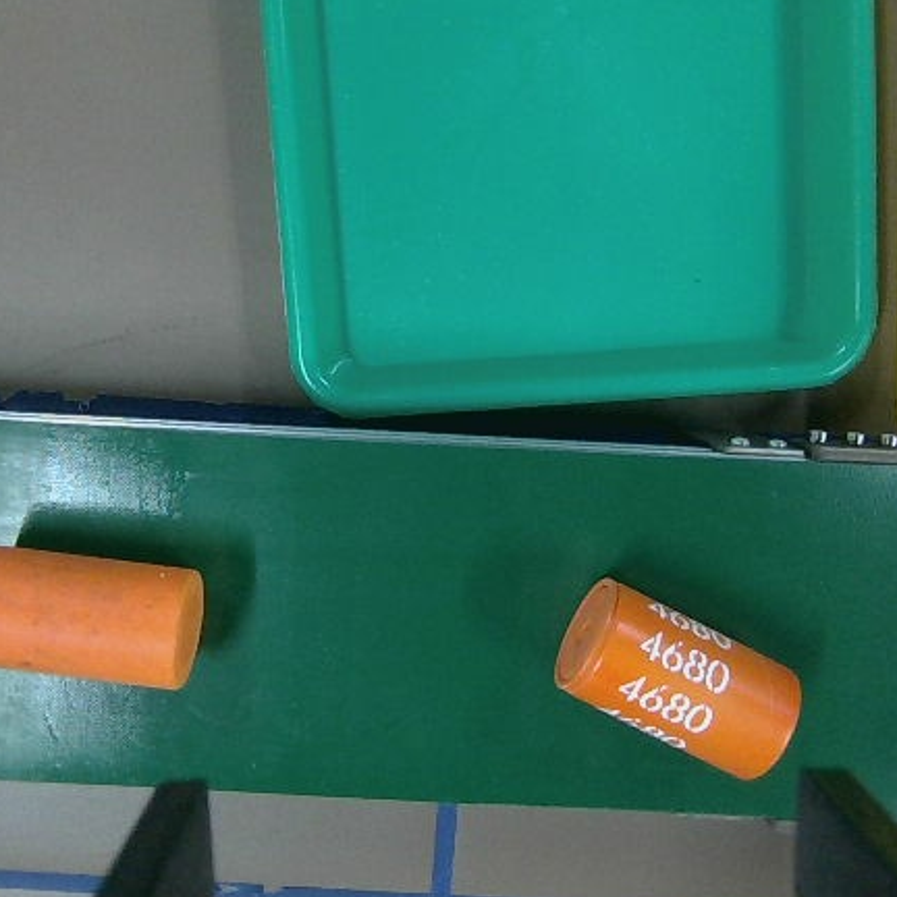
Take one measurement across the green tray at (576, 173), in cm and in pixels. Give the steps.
Actual span ≈ 25.0 cm
Opposite edges: (276, 183), (872, 178)
Span in pixels = sqrt((872 - 276)^2 + (183 - 178)^2) = 596 px
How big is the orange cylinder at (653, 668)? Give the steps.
Actual span ≈ 9.3 cm
Opposite edges: (568, 626), (789, 736)
Span in pixels = sqrt((789 - 568)^2 + (736 - 626)^2) = 247 px
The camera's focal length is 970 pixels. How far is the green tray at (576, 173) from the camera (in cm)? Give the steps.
Distance = focal length * actual span / span in pixels = 970 * 25.0 / 596 = 40.7 cm
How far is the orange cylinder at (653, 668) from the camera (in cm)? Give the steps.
Distance = focal length * actual span / span in pixels = 970 * 9.3 / 247 = 36.5 cm
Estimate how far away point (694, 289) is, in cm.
43.3
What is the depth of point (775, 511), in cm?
38.3
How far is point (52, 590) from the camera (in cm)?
36.3
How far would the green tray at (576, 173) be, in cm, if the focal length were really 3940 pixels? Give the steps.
Distance = focal length * actual span / span in pixels = 3940 * 25.0 / 596 = 165.3 cm
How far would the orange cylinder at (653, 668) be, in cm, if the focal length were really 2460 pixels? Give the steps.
Distance = focal length * actual span / span in pixels = 2460 * 9.3 / 247 = 92.6 cm
